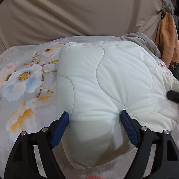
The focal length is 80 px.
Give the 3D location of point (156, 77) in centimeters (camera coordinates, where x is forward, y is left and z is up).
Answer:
(13.0, -13.5, 2.4)

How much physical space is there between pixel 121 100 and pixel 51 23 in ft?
1.84

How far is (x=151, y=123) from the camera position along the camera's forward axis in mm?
100

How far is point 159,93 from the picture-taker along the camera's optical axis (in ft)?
0.39

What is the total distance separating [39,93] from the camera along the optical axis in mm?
232

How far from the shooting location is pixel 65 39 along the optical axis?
45.9 cm

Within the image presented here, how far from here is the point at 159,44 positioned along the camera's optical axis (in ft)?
1.59

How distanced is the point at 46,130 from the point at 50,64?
1.106 feet

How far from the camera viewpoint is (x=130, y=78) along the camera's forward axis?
12.8 cm

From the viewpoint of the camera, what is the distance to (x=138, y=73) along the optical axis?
132mm

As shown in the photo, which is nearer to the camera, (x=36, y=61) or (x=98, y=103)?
(x=98, y=103)

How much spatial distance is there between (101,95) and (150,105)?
0.09m

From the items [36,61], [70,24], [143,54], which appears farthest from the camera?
[70,24]

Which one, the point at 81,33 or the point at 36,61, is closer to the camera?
the point at 36,61

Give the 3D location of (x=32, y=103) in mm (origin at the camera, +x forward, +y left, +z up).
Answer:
(207, 168, -41)

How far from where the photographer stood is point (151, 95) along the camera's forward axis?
119mm

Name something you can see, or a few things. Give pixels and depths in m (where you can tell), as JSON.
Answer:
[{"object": "quilted garment", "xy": [108, 85], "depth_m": 0.129}, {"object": "floral blanket", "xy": [18, 82]}]

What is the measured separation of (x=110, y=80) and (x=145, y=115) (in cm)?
8.2
